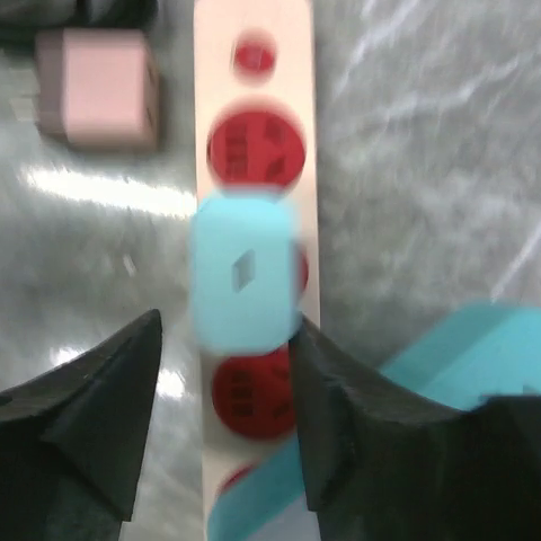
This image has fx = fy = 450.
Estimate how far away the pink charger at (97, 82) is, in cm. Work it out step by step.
Real span ≈ 5.0 cm
Edge pixels: (97, 29), (97, 149)
Span in the image = 149 − 29 = 120 px
Depth = focal length × real span / span in the image = 450 × 5.0 / 120 = 18.8 cm
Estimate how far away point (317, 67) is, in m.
0.196
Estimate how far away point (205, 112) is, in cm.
17.1
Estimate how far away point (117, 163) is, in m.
0.203
